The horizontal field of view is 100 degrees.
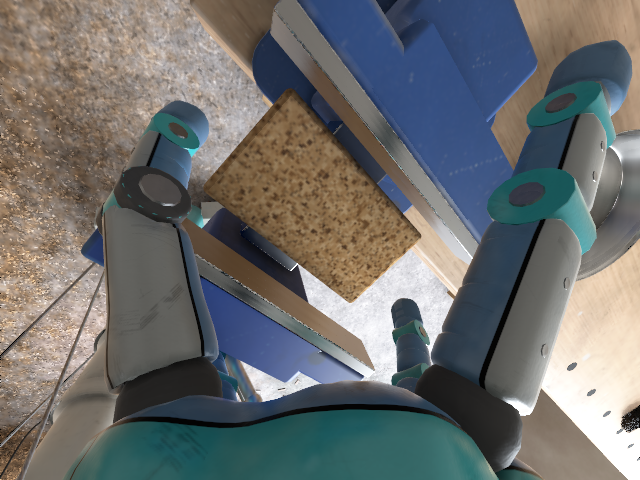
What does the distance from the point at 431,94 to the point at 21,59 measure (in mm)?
1253

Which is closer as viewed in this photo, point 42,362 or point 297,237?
point 297,237

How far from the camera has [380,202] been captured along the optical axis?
0.475 feet

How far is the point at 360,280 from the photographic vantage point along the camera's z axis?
0.16 meters

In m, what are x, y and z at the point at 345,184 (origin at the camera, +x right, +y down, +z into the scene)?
(0.013, -0.028, 0.137)

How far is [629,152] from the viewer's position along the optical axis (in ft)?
0.84

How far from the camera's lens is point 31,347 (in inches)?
45.10

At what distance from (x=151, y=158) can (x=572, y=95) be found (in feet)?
0.33

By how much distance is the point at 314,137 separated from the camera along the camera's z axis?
124mm

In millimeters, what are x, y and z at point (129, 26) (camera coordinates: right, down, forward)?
(-579, -649, 811)

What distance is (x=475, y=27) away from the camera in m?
0.14

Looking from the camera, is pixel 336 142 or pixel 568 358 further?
pixel 568 358

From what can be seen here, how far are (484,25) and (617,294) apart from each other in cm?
45.8

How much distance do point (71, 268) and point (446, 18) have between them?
4.624 feet

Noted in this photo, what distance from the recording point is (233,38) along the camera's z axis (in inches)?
6.94

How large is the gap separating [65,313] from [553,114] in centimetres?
157.8

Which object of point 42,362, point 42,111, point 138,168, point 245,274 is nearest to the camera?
point 138,168

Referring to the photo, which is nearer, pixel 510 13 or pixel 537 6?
pixel 510 13

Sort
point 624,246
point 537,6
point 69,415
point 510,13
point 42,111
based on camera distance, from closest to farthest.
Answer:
point 510,13 → point 537,6 → point 624,246 → point 69,415 → point 42,111

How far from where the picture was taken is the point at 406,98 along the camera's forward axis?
3.67 inches

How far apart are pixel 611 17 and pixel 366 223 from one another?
29.0cm

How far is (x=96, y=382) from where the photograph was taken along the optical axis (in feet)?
1.62

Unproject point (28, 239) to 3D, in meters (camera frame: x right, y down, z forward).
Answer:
(-1.072, -0.002, 0.982)
